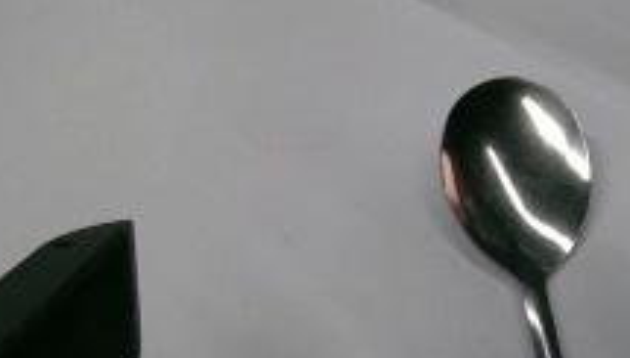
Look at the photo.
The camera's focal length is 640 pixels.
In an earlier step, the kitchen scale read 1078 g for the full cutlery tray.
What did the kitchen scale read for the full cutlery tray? 1078 g
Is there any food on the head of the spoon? No, the head of the spoon has no food on it.
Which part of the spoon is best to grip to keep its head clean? Grip it by the handle
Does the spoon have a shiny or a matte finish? Shiny
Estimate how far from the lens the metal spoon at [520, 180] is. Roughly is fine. 15 cm
